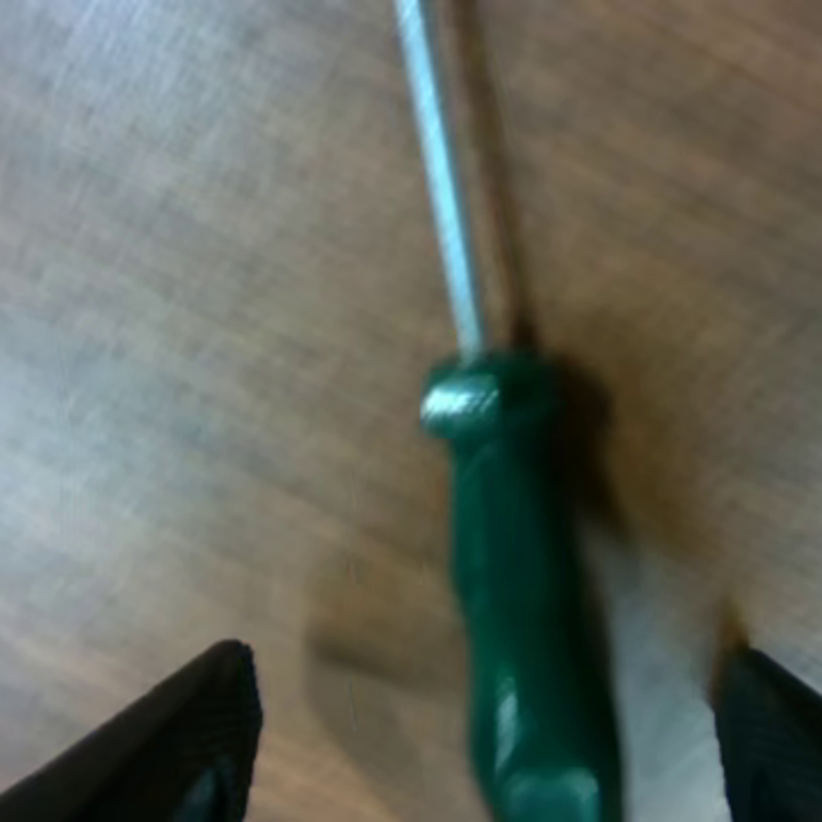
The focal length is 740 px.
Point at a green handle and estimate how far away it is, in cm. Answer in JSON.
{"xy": [546, 750], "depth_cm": 8.8}
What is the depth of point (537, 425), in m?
0.086
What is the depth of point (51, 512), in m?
0.106
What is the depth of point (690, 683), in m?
0.100
